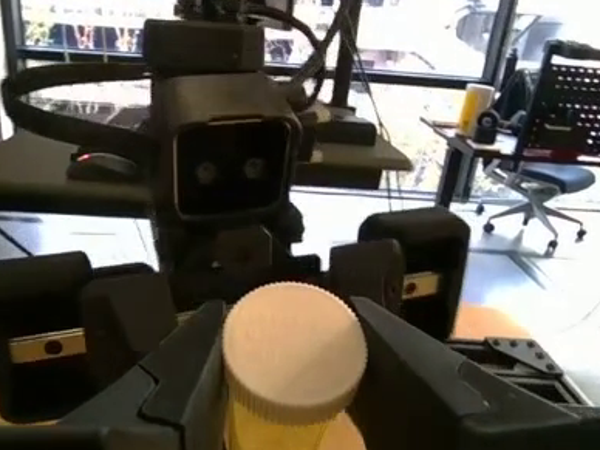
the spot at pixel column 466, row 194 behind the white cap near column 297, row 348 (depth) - 364 cm.
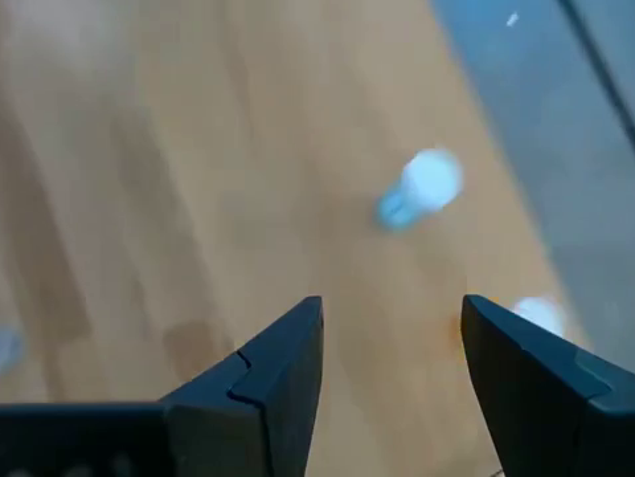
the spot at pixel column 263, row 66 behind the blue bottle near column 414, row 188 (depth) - 7 cm.
